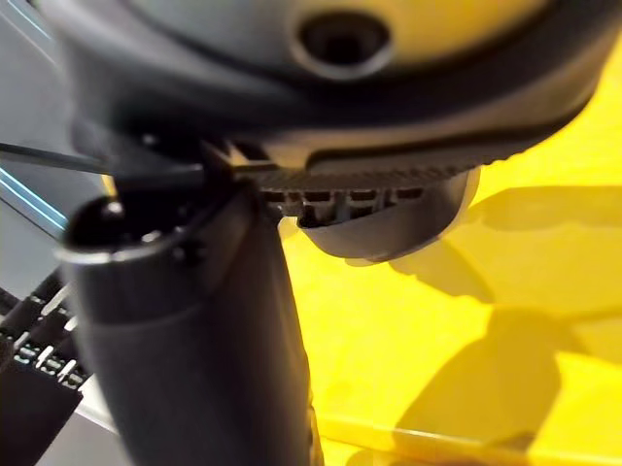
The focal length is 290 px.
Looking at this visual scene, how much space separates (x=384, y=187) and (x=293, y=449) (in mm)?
68

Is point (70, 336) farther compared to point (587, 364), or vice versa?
point (70, 336)

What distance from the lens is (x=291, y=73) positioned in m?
0.04

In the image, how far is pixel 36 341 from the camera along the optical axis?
0.26m

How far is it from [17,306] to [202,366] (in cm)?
31.7

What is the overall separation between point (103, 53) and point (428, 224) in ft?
0.34

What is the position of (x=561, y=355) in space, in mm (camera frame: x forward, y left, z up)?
(130, -109, -53)

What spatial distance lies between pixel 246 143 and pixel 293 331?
4.5 cm

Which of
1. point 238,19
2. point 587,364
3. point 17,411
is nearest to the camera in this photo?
point 238,19

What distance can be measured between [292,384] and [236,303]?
30mm

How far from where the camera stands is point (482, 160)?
0.200ft

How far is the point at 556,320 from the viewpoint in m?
0.14

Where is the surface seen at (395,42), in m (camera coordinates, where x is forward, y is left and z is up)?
(0.042, -0.011, 0.028)

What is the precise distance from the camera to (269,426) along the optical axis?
6.5cm

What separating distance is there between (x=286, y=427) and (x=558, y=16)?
94 millimetres

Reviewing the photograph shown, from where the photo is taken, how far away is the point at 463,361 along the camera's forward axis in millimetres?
141

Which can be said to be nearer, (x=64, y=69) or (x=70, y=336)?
(x=64, y=69)

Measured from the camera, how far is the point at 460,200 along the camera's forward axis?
0.12 m

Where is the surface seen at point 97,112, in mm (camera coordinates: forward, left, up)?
(50, 38, 21)

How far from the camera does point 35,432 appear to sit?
242mm

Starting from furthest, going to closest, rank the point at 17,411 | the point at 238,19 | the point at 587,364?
1. the point at 17,411
2. the point at 587,364
3. the point at 238,19

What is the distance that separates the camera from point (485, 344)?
14.1 cm

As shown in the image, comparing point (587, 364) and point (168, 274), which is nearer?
point (168, 274)
